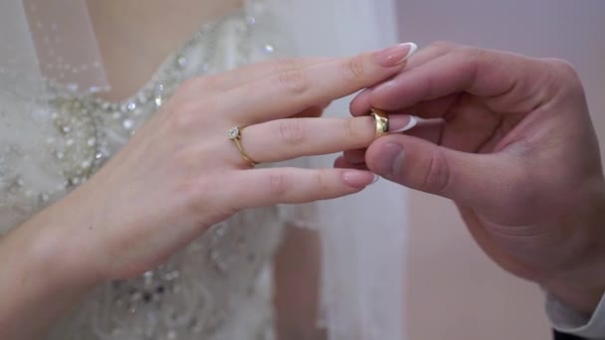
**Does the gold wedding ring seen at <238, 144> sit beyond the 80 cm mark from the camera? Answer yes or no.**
No

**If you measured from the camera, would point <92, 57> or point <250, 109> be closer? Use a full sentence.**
When point <92, 57> and point <250, 109> are compared by distance to the camera, the closer is point <250, 109>.

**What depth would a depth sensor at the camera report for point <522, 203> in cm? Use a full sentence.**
The photo places point <522, 203> at a depth of 35.8 cm.

